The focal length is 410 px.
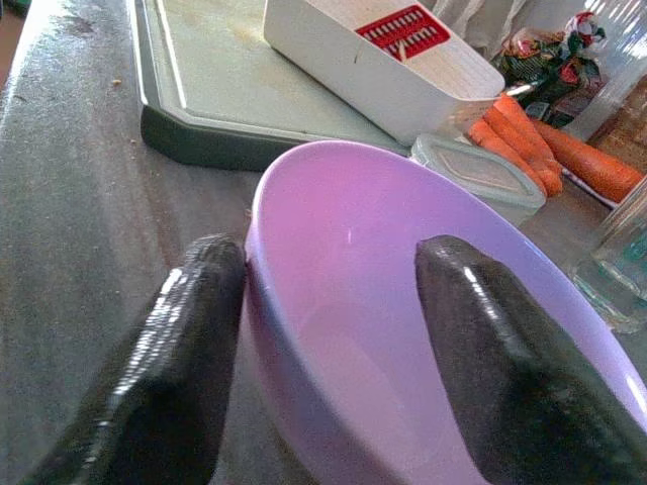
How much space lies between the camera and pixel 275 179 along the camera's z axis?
11.9cm

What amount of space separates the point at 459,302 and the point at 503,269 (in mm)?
10

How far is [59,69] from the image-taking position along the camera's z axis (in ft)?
0.744

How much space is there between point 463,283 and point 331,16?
0.284 metres

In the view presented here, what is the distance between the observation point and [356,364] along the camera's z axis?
0.145m

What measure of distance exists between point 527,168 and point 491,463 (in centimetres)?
33.6

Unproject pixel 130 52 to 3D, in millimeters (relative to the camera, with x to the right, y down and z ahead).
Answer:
(-130, -124, 273)

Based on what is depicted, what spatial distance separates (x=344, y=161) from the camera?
143 mm

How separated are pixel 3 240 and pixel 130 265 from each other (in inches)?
1.57

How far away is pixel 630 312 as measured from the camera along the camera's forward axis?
257 mm

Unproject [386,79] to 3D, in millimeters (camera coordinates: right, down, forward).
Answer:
(43, -110, 286)

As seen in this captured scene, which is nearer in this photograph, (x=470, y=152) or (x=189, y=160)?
(x=189, y=160)

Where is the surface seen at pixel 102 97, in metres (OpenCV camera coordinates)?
(-0.121, -0.076, 0.221)

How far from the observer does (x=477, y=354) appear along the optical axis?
0.068 metres

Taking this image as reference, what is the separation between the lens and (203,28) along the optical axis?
298mm

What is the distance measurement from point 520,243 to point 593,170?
0.293m

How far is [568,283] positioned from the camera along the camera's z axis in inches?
6.64

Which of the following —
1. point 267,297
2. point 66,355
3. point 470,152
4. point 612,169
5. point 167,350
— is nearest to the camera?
point 167,350

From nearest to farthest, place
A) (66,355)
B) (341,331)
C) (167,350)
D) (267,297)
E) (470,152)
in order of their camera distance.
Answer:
(167,350) < (267,297) < (66,355) < (341,331) < (470,152)

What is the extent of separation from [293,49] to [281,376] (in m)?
0.287

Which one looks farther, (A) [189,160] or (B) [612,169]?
(B) [612,169]

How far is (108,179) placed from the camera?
0.174 metres

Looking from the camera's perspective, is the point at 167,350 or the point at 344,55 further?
the point at 344,55
